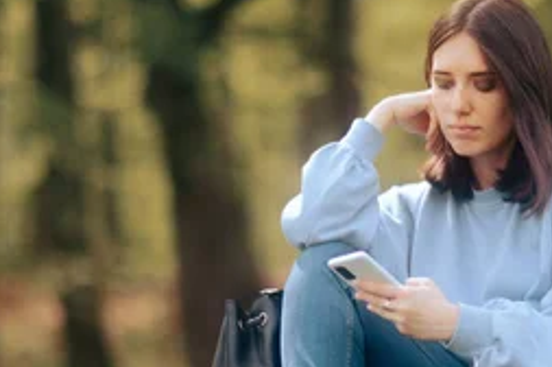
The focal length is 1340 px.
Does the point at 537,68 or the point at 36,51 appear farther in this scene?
the point at 36,51

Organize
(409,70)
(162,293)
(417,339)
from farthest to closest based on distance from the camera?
(162,293), (409,70), (417,339)

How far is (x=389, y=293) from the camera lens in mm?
3443

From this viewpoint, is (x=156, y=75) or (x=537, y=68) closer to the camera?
(x=537, y=68)

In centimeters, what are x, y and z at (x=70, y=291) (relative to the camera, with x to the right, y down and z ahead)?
(-169, 89, 1114)

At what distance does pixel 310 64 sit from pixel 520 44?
7.74 meters

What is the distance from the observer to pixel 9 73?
12.7m

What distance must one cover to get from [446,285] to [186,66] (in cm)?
567

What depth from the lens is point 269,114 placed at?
1101 centimetres

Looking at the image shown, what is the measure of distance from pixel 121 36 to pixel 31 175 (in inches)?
318

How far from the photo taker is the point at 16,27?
17.0 metres

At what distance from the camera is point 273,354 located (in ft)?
12.4

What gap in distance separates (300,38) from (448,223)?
6.75 metres

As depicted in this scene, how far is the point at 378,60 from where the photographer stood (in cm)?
1695

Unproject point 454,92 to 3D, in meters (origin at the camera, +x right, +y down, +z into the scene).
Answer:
(0.51, -0.26, 3.83)

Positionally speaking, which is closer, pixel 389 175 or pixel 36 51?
pixel 36 51

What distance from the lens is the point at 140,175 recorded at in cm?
1737

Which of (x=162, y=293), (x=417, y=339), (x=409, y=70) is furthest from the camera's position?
(x=162, y=293)

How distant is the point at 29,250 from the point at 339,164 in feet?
29.6

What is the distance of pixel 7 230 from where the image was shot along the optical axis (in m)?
19.2

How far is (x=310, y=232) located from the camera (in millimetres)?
3816

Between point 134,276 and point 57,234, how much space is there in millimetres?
837

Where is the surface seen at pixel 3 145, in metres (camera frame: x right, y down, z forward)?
(-3.21, -0.44, 16.12)
